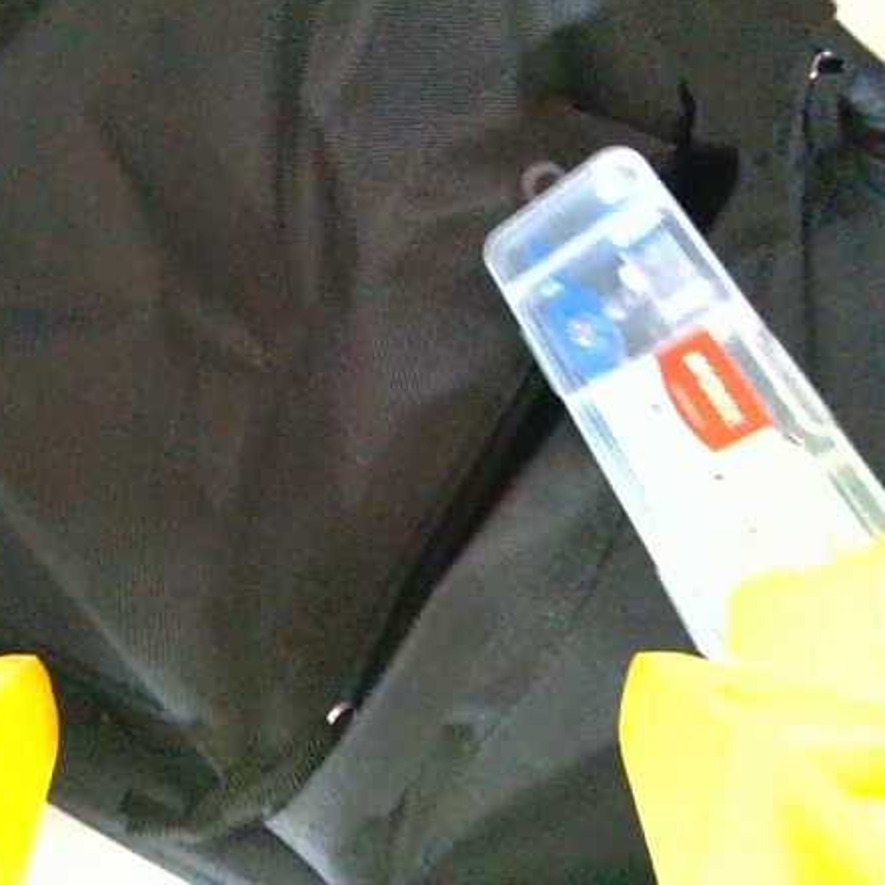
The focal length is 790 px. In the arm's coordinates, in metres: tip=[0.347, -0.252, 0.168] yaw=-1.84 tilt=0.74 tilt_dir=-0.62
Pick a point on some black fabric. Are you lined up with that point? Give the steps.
Black fabric: pixel (145, 325)
Spot straight below the gripper: (234, 643)
Error right in the picture ≈ -0.021 m
Error up in the picture ≈ 0.065 m
Picture right, in the arm's axes = (cos(yaw), sin(yaw)) = (cos(-1.84), sin(-1.84)) = (-0.266, -0.964)
Picture up, in the arm's axes = (-sin(yaw), cos(yaw)) = (0.964, -0.266)
Move = error right × picture right + error up × picture up = -0.021 × (-0.266, -0.964) + 0.065 × (0.964, -0.266) = (0.068, 0.003) m
New position = tip + move = (0.347, -0.252) + (0.068, 0.003) = (0.415, -0.249) m
Distance to move = √(0.068² + 0.003²) = 0.068 m
Lined up (within 0.02 m)? 0.068 ≥ 0.02, so no
